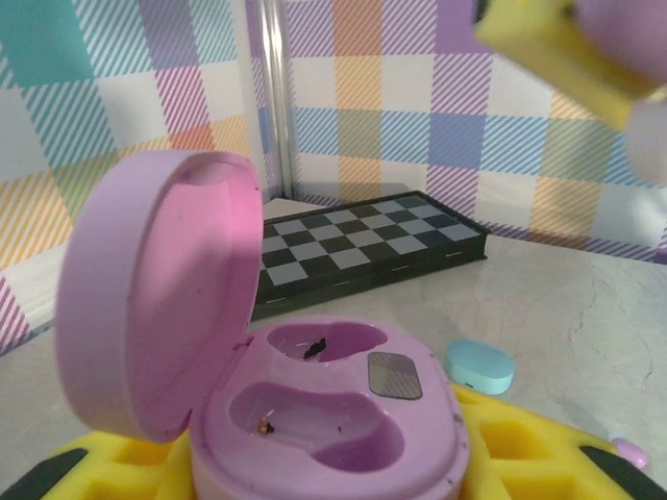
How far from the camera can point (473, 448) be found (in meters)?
0.06

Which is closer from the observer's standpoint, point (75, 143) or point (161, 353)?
point (161, 353)

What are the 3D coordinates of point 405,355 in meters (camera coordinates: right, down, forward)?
(0.015, 0.020, 0.077)

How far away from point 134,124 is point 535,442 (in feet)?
1.99

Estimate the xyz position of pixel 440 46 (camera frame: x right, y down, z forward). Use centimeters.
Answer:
(17.3, -31.5, 62.3)

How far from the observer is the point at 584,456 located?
2.32 inches

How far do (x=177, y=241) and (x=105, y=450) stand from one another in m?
0.03

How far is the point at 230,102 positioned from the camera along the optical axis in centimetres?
70.3

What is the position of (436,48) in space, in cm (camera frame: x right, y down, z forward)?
(16.7, -31.3, 62.6)

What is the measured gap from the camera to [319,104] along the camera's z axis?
2.507 feet

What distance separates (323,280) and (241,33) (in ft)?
1.58

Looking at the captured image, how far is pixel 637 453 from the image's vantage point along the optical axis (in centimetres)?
29.8

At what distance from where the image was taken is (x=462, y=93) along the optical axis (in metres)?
0.64

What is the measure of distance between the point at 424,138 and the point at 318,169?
0.750 feet

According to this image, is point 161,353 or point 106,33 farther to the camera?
point 106,33

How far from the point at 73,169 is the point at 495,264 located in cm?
55.0

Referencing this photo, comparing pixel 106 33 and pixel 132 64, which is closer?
pixel 106 33

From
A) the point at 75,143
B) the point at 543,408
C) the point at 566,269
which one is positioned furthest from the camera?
the point at 566,269

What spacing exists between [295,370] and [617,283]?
558 millimetres

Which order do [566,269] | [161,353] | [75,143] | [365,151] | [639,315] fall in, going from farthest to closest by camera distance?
[365,151], [566,269], [75,143], [639,315], [161,353]

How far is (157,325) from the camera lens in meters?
0.07

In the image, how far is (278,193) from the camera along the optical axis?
86.1 centimetres

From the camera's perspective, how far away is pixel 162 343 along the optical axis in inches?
2.62
